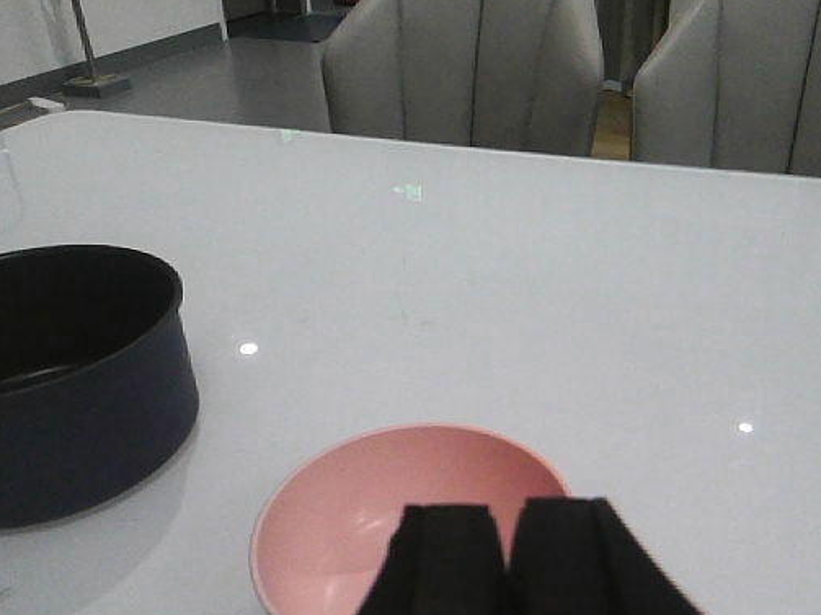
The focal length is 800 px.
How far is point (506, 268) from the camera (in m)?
0.663
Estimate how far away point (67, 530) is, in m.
0.413
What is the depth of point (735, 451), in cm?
46.1
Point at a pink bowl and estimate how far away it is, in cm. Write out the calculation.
Pixel: (364, 526)
Edge pixels: (254, 590), (524, 447)
Size in the image = sqrt((524 - 254)**2 + (590 - 447)**2) = 306 px
Actual size ~ 13.6 cm
Depth = focal length * actual size / size in the image = 800 * 13.6 / 306 = 35.6 cm
